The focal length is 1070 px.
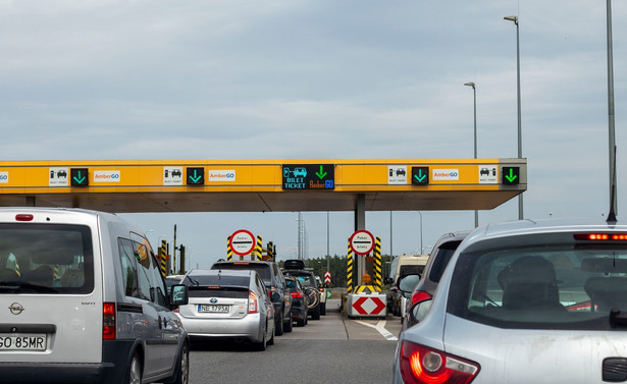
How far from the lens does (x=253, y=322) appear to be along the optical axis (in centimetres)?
1717

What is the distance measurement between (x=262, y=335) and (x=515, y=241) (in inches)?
510

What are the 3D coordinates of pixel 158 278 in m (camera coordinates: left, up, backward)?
(1.54, -0.86, -10.61)

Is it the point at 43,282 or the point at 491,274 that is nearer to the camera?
the point at 491,274

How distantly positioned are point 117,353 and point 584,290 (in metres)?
4.47

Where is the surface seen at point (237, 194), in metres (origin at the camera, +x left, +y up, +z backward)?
(2.69, -0.07, -37.50)

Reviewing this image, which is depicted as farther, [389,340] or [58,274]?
[389,340]

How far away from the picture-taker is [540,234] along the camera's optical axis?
4836 mm

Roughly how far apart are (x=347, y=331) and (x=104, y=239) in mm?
17235

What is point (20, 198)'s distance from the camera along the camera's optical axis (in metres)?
38.7

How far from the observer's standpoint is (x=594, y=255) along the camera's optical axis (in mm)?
4742

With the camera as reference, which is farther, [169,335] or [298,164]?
[298,164]

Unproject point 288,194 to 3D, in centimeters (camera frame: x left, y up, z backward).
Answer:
(90, -7, -3762)

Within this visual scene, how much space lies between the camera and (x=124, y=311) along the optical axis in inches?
332

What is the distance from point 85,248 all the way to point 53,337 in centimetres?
72

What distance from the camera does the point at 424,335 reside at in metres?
4.64

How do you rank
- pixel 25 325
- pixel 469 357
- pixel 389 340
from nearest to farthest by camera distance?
pixel 469 357 < pixel 25 325 < pixel 389 340

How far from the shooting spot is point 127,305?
8.58 meters

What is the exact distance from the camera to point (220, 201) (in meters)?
40.4

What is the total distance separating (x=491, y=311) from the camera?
457 centimetres

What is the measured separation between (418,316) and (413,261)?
95.0 feet

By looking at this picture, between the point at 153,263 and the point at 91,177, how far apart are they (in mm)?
26095

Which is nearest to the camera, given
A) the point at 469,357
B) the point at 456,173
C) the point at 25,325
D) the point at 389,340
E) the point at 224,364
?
the point at 469,357
